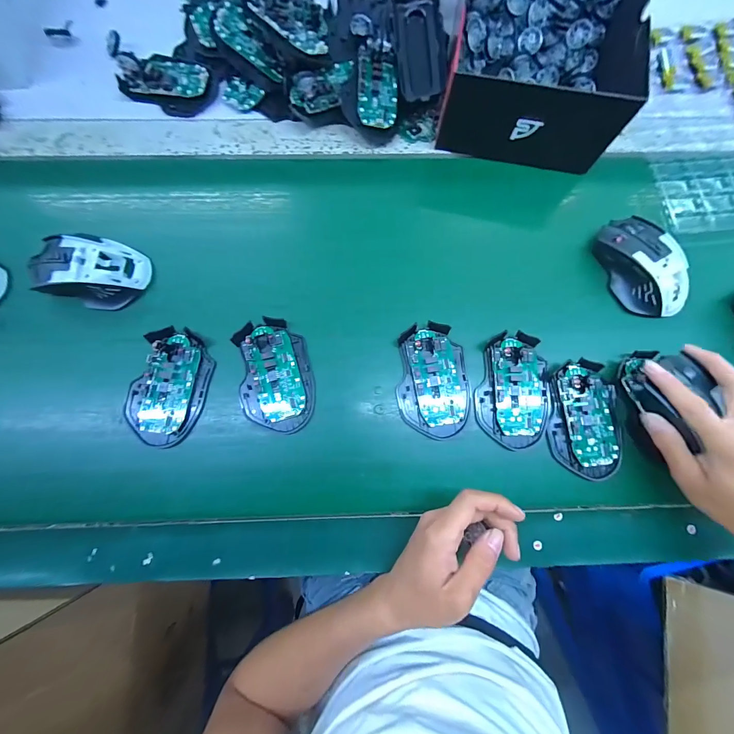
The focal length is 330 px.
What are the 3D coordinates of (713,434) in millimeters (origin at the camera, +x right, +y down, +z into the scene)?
(287, 56, 272)

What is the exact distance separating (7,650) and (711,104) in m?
0.942

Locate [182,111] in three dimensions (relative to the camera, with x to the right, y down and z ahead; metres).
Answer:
(-0.223, -0.309, 0.397)

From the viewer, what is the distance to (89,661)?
33.9 cm

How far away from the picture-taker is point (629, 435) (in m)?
0.337

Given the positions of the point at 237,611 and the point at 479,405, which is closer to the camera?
the point at 479,405

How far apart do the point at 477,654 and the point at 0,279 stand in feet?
2.075

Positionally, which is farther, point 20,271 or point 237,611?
point 237,611

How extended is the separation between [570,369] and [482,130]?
27.9 centimetres

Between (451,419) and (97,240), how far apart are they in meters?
0.402

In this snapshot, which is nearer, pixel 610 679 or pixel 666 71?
pixel 666 71

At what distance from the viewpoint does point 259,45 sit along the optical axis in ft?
1.260

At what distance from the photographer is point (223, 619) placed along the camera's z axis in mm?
642

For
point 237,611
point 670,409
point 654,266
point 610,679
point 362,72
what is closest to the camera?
point 670,409

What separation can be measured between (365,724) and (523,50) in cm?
73.8

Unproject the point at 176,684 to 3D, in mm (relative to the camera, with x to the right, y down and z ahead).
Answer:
(-274, 458, 473)

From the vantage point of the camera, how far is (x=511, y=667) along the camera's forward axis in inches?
13.55

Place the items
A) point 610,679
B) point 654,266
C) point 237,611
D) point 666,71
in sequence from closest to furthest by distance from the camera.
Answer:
point 654,266
point 666,71
point 237,611
point 610,679

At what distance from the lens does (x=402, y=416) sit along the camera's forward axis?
33.9cm

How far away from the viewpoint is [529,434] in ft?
1.078

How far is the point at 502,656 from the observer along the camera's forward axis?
0.349 meters

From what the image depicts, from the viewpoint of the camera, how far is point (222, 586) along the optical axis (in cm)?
64.4

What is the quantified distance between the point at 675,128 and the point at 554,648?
1.241m
